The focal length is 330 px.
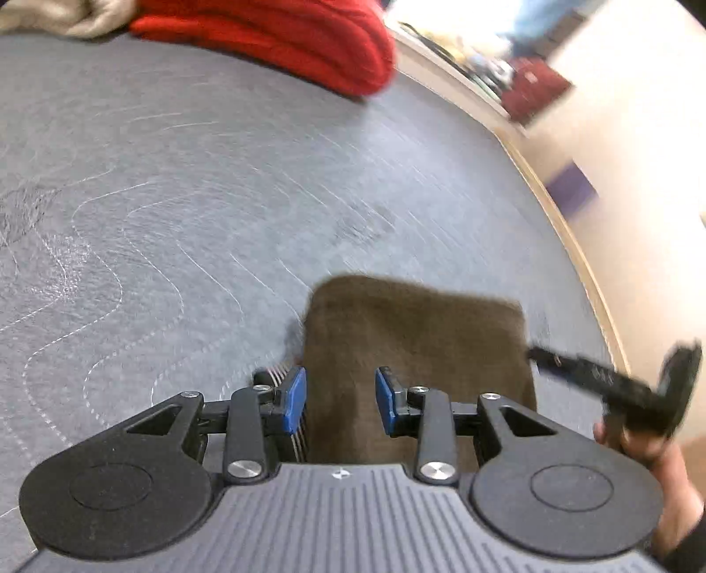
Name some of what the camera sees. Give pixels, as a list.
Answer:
- folded brown corduroy pants [419,347]

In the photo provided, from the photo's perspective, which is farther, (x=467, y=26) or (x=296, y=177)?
(x=467, y=26)

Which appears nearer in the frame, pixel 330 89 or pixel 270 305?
pixel 270 305

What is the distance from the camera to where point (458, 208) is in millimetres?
591

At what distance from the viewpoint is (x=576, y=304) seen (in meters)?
0.762

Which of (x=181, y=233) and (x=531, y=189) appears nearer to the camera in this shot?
(x=181, y=233)

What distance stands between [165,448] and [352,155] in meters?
0.491

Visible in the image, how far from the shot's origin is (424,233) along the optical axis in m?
0.472

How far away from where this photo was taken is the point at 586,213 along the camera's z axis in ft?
3.870

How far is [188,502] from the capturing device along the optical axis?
0.048m

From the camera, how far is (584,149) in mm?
1164

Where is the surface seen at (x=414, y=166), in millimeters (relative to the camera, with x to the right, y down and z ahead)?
(125, -243, 578)

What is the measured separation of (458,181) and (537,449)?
0.699 m

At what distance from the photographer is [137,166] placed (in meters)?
0.266

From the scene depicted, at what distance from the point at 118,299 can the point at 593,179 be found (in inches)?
66.82

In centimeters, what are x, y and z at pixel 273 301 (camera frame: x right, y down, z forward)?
(-6.4, 0.4, 28.3)

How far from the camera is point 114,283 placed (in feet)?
0.687

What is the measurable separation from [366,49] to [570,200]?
1.150 metres
